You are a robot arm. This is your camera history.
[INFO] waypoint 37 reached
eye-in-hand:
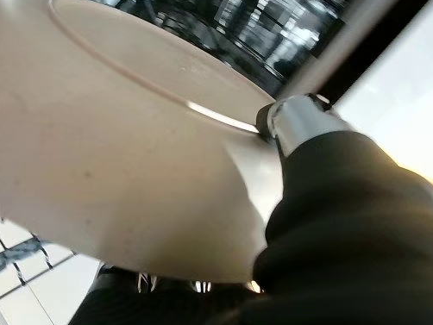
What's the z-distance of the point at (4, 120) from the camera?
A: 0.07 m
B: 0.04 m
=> A
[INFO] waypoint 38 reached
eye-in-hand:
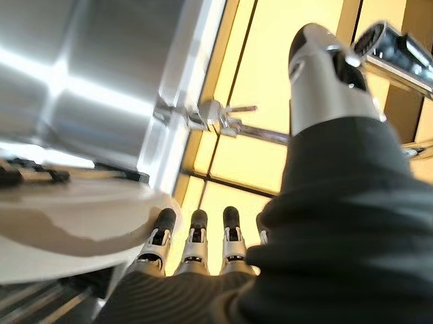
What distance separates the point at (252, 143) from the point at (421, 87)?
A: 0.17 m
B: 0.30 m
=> B
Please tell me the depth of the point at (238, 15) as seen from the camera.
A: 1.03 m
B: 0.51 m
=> B
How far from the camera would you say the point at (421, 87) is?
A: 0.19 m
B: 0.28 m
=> A
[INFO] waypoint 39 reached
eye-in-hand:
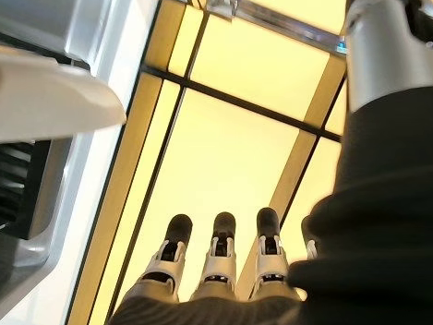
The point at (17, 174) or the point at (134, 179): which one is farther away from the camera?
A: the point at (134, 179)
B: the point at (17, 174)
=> A
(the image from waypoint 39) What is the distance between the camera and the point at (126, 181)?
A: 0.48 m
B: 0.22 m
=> A
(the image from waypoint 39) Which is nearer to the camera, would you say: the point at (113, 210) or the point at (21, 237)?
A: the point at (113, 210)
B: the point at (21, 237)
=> B
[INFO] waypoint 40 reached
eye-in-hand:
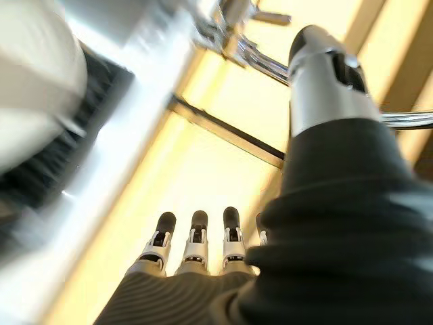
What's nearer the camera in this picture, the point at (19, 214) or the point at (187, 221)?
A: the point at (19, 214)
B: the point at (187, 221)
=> A
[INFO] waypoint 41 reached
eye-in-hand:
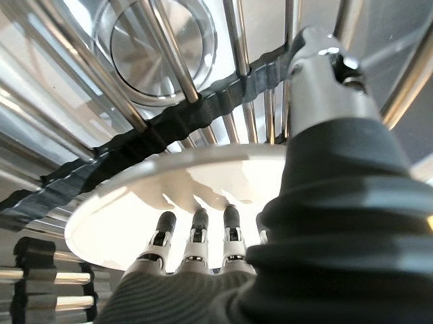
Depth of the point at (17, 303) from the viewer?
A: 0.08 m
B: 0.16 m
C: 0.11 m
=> C
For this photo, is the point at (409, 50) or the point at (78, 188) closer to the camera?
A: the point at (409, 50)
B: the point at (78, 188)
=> B
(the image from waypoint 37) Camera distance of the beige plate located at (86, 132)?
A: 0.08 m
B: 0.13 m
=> A
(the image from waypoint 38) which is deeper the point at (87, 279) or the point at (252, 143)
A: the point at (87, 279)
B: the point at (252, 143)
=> B
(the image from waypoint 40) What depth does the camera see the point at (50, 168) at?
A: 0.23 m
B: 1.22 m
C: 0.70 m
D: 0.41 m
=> A
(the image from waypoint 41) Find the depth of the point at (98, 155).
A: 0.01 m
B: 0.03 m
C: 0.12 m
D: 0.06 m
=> C
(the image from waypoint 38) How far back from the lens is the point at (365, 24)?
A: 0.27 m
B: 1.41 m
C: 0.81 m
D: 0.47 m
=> D
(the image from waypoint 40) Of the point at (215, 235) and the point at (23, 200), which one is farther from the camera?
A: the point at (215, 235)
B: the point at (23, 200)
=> A
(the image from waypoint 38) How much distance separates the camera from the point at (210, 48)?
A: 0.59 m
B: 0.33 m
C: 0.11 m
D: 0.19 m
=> B
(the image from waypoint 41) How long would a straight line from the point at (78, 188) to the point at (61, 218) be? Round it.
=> 0.03 m
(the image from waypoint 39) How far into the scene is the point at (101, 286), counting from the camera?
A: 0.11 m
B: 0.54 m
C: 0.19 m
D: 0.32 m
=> B
